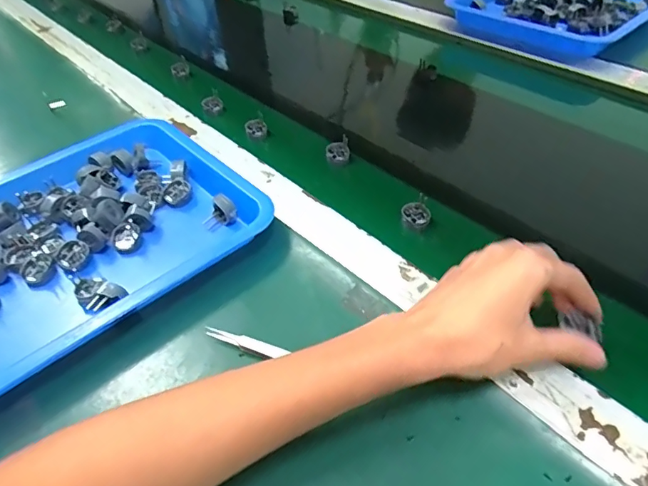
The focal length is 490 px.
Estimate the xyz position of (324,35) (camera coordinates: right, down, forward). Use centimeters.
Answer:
(-0.1, -58.6, 138.7)

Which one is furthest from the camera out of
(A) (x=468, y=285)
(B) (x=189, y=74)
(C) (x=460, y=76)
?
(C) (x=460, y=76)

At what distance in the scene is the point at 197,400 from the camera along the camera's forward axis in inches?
10.47

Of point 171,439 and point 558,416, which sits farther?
point 558,416

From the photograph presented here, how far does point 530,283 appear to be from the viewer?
0.306 meters

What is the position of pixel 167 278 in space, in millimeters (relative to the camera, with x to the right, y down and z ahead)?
(-129, 30, 403)

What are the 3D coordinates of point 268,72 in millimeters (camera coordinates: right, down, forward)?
(-149, -457, 1311)

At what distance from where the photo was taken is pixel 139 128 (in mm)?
568

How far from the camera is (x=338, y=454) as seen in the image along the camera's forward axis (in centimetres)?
31.4

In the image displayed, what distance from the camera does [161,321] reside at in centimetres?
40.8

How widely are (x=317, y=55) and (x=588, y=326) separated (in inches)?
48.86

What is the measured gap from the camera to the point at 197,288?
43.1 cm

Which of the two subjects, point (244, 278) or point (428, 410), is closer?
point (428, 410)

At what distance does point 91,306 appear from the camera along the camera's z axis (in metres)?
0.388

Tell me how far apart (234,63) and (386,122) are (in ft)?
1.536

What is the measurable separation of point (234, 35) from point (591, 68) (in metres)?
0.928

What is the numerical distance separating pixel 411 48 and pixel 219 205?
983 millimetres

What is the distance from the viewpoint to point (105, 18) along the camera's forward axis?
36.76 inches

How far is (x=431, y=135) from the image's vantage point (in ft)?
4.203

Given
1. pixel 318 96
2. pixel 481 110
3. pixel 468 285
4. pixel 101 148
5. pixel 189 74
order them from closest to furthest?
pixel 468 285
pixel 101 148
pixel 189 74
pixel 481 110
pixel 318 96

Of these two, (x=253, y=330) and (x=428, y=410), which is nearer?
(x=428, y=410)

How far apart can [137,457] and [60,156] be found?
0.414m

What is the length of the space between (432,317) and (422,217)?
0.190 meters
